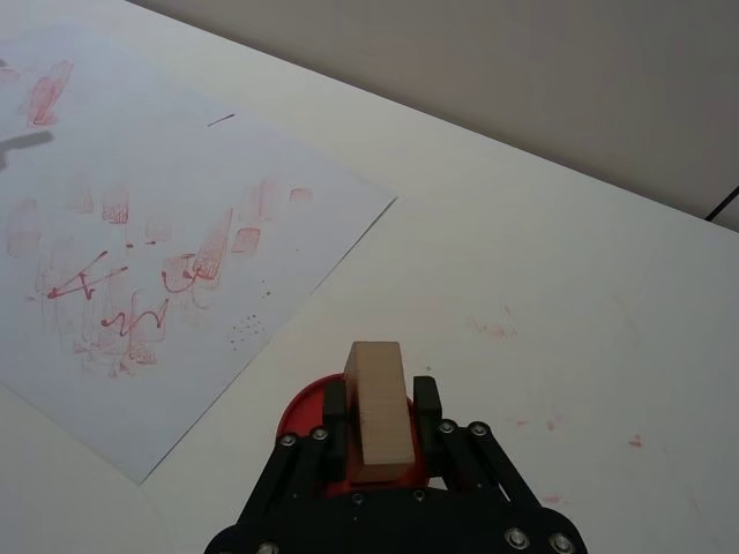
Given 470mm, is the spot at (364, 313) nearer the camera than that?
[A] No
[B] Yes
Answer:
B
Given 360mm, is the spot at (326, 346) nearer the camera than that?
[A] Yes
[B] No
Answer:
A
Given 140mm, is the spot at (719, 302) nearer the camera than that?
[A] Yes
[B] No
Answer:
B
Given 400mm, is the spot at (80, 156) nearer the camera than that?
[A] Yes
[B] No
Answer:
A
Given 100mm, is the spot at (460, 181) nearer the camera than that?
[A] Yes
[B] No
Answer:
B
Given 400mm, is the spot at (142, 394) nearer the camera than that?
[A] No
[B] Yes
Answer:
B
